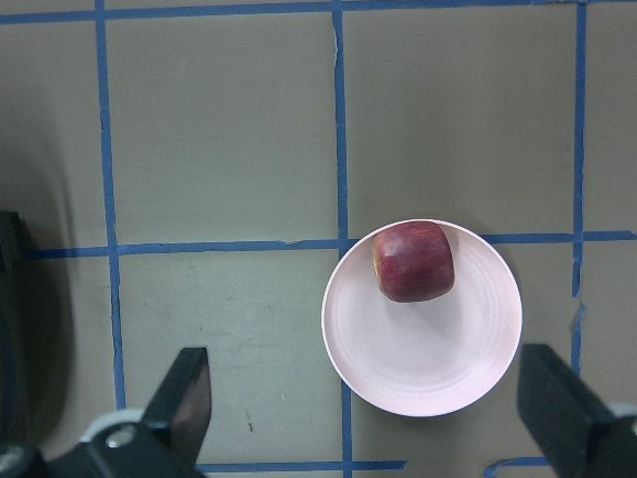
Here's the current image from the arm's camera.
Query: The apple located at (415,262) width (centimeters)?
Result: approx. 7.2cm
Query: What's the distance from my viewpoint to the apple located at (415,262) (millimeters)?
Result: approx. 452mm
